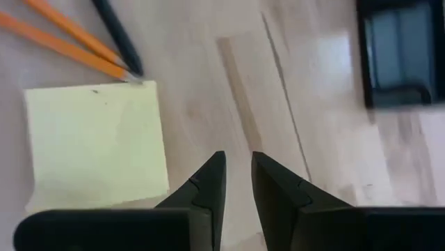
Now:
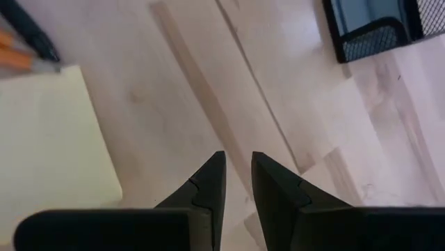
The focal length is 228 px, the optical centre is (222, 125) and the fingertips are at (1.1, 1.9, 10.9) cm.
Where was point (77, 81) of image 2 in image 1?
[153, 92]
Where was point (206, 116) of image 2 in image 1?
[244, 135]
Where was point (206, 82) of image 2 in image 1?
[249, 107]
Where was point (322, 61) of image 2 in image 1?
[351, 104]
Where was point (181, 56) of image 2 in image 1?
[234, 83]
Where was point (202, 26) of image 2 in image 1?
[255, 62]
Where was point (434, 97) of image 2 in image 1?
out of view
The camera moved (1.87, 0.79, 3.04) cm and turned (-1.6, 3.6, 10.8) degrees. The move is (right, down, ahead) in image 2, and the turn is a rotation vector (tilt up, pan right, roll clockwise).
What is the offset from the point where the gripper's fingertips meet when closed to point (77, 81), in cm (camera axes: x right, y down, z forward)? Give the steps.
Match in image 1: (153, 92)
Lens distortion: small
With the camera's turn undone = (153, 92) rotated by (1.6, -3.6, -10.8) degrees = (131, 100)
Shift in x = 131 - 77 = 54 px
Pixels from centre = 131 - 222 = -91 px
Depth = (focal length * move right - pixels from centre * move ahead) / shift = (228 * 1.87 - (-91) * 3.04) / 54 = (426.36 - (-276.64)) / 54 = 703 / 54 = 13.0 cm
Right of the camera = (x - centre x) * depth / focal length = (77 - 222) * 13.0 / 228 = -8.3 cm
Down from the camera = (y - centre y) * depth / focal length = (81 - 125) * 13.0 / 228 = -2.5 cm
Offset = (right, down, depth) - fingertips = (-8.3, -2.5, 13.0) - (1.1, 1.9, 10.9) = (-9.4, -4.4, 2.1) cm
Is that point where the fingertips would close? no
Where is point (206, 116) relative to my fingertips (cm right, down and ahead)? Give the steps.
Match in image 1: (244, 135)
Lens distortion: small
With the camera's turn undone = (244, 135) rotated by (1.6, -3.6, -10.8) degrees = (231, 126)
Shift in x = 231 - 206 = 25 px
Pixels from centre = 231 - 222 = 9 px
Depth = (focal length * move right - pixels from centre * move ahead) / shift = (228 * 1.87 - 9 * 3.04) / 25 = (426.36 - 27.36) / 25 = 399 / 25 = 16.0 cm
Right of the camera = (x - centre x) * depth / focal length = (206 - 222) * 16.0 / 228 = -1.1 cm
Down from the camera = (y - centre y) * depth / focal length = (116 - 125) * 16.0 / 228 = -0.6 cm
Offset = (right, down, depth) - fingertips = (-1.1, -0.6, 16.0) - (1.1, 1.9, 10.9) = (-2.2, -2.5, 5.1) cm
Is that point where the fingertips would close? no
